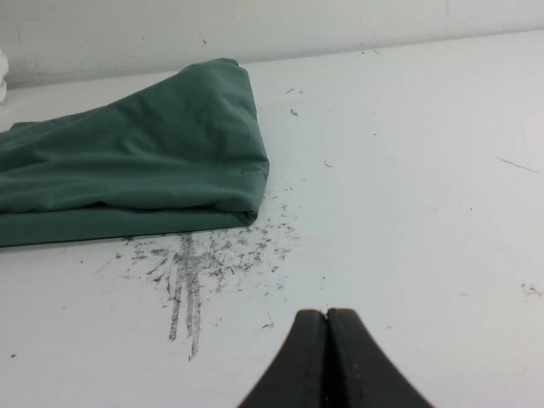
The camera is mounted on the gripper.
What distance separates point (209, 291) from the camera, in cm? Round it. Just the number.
35
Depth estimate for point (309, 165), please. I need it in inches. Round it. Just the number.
19
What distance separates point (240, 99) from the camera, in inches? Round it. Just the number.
19
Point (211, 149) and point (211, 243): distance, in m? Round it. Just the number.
0.10
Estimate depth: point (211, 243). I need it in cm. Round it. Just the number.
39
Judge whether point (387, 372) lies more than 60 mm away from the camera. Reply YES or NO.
YES
